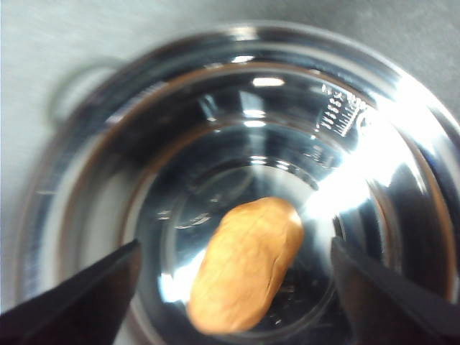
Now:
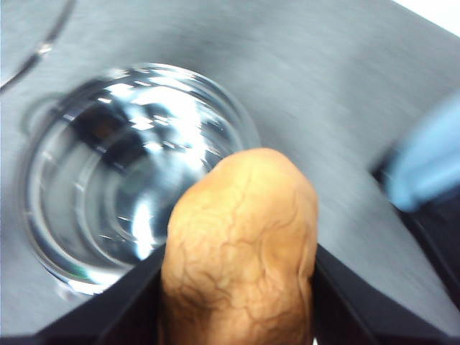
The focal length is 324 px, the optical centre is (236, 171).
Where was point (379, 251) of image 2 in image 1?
out of view
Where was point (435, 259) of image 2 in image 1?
out of view
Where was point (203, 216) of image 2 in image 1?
moved
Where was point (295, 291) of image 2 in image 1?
moved
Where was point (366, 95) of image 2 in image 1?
out of view
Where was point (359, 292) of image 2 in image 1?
on the gripper
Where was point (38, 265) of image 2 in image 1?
hidden
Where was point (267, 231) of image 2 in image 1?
moved
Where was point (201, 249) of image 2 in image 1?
moved
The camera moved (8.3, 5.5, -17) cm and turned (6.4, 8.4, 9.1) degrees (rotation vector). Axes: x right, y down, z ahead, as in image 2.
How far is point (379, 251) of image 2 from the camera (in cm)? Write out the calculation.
In image 1: out of view, so can't triangulate
Depth ≈ 41.6 cm
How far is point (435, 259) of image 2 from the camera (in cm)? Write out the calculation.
In image 1: out of view, so can't triangulate
Depth ≈ 39.9 cm
